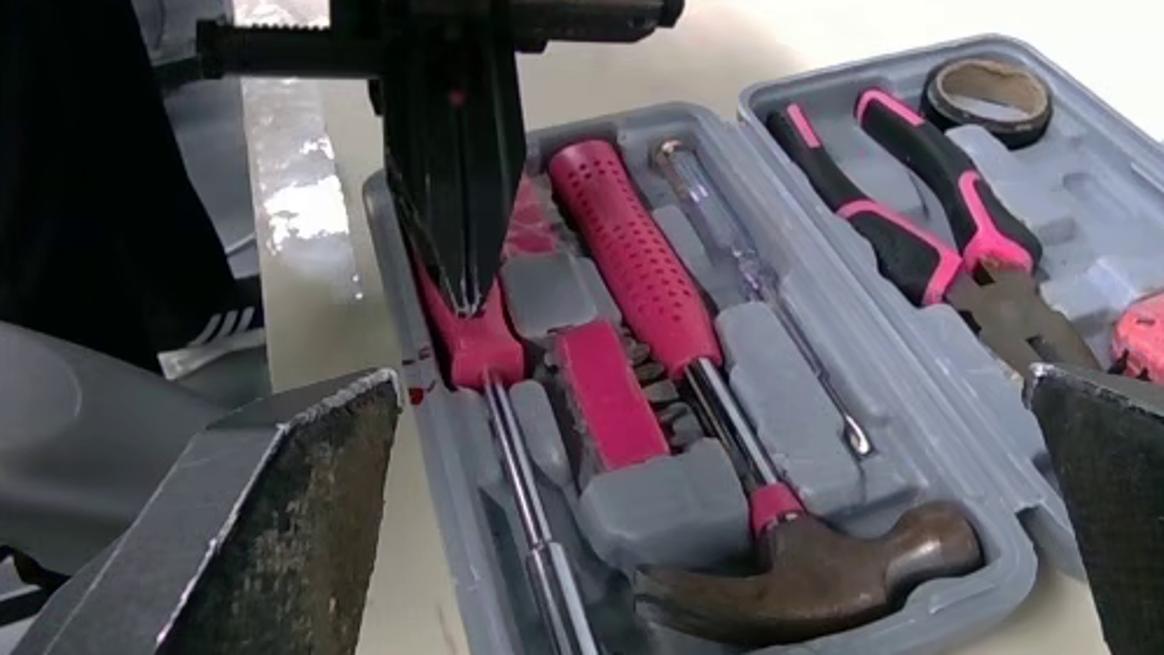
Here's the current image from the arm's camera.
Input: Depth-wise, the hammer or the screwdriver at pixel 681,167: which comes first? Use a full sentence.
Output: In the comparison between the hammer and the screwdriver at pixel 681,167, the closer to the camera is the hammer.
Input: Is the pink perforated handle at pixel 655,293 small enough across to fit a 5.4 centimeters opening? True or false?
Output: true
